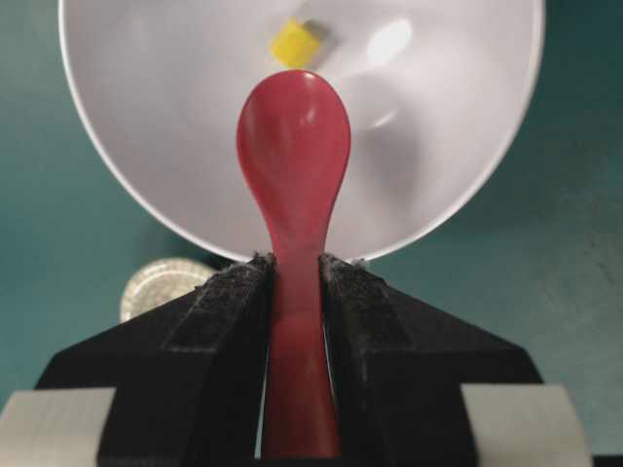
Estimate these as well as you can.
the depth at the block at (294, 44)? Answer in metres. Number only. 0.24
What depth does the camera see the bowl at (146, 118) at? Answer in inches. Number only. 9
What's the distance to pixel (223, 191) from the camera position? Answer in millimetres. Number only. 229
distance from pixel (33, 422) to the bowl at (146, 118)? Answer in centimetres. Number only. 17
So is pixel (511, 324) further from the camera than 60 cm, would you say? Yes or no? No.
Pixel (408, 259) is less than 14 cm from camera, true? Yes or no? No.
